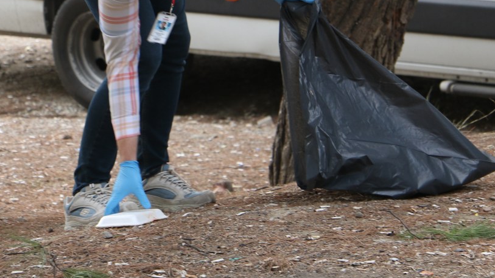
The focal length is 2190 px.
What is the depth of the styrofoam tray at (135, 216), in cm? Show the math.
Opposite edges: (96, 225), (167, 216)
Physical span ≈ 23.0 cm
Span in pixels = √((167 − 96)² + (225 − 216)²) = 72 px
Depth = focal length × physical span ÷ span in pixels = 2190 × 23.0 ÷ 72 = 699.6 cm
